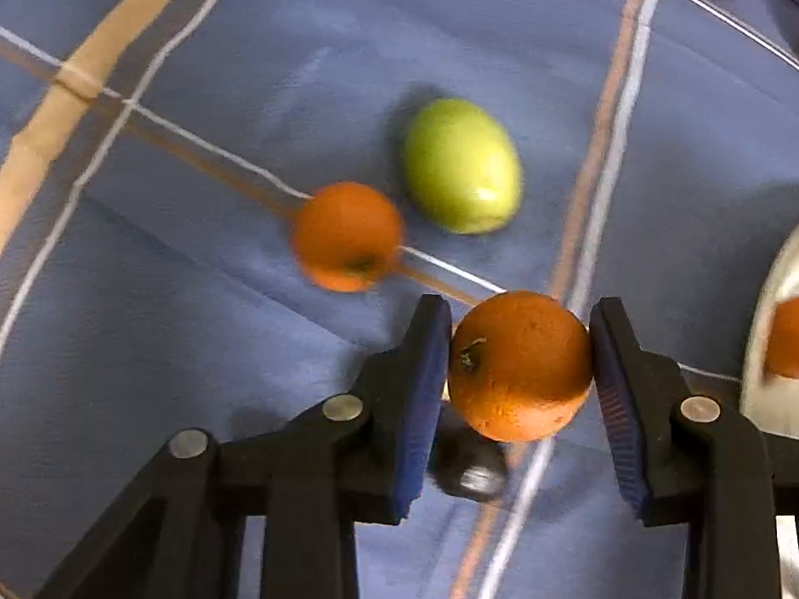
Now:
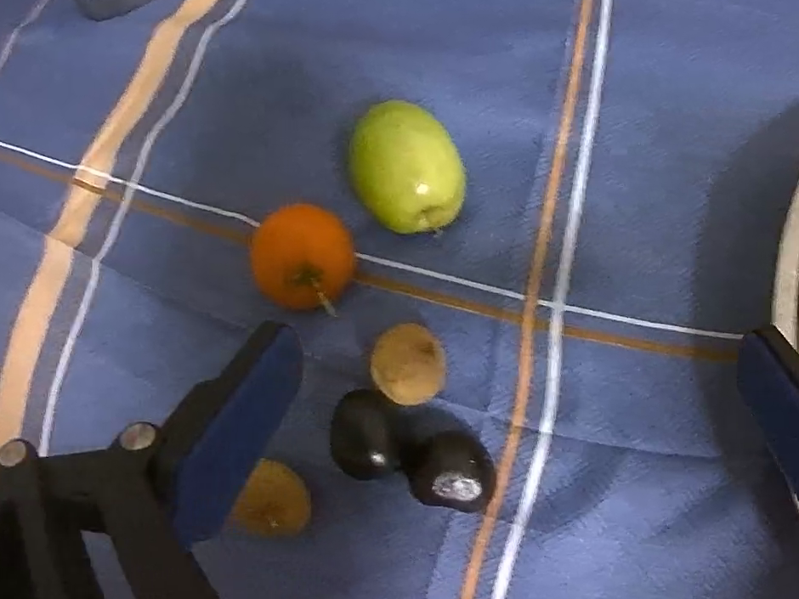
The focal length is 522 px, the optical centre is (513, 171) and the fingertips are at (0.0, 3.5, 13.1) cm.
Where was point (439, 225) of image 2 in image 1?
[485, 231]
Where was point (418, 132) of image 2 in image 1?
[489, 138]
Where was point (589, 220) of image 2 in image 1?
[604, 252]
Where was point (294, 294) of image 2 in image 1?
[338, 275]
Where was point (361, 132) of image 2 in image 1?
[425, 120]
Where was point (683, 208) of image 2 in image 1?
[678, 257]
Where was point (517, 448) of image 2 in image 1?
[525, 446]
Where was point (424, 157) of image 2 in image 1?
[492, 166]
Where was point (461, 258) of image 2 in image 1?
[494, 265]
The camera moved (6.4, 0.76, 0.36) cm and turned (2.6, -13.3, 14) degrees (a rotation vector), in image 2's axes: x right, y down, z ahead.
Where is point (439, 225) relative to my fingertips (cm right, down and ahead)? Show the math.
Same point in image 1: (485, 231)
Lens distortion: small
Without the rotation = (485, 231) rotated by (-2.6, 13.3, -14) degrees = (625, 246)
Shift in x = 625 - 439 = 186 px
Pixels from centre = 625 - 513 = 112 px
Depth = (focal length × move right - pixels from centre × move ahead) / shift = (522 × 6.4 - 112 × 0.36) / 186 = (3340.8 - 40.32) / 186 = 3300.48 / 186 = 17.7 cm
Right of the camera = (x - centre x) × depth / focal length = (439 - 513) × 17.7 / 522 = -2.5 cm
Down from the camera = (y - centre y) × depth / focal length = (225 - 171) × 17.7 / 522 = 1.8 cm
Offset = (right, down, depth) - fingertips = (-2.5, 1.8, 17.7) - (0.0, 3.5, 13.1) = (-2.5, -1.7, 4.6) cm
Would closing now pinch that exact spot? no
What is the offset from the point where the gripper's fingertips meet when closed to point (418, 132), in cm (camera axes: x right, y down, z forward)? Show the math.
Same point in image 1: (489, 138)
Lens distortion: small
Without the rotation = (489, 138) rotated by (-2.6, 13.3, -14) degrees = (606, 153)
Shift in x = 606 - 418 = 188 px
Pixels from centre = 606 - 513 = 93 px
Depth = (focal length × move right - pixels from centre × move ahead) / shift = (522 × 6.4 - 93 × 0.36) / 188 = (3340.8 - 33.48) / 188 = 3307.32 / 188 = 17.6 cm
Right of the camera = (x - centre x) × depth / focal length = (418 - 513) × 17.6 / 522 = -3.2 cm
Down from the camera = (y - centre y) × depth / focal length = (132 - 171) × 17.6 / 522 = -1.3 cm
Offset = (right, down, depth) - fingertips = (-3.2, -1.3, 17.6) - (0.0, 3.5, 13.1) = (-3.2, -4.8, 4.5) cm
Would closing now pinch that exact spot? no
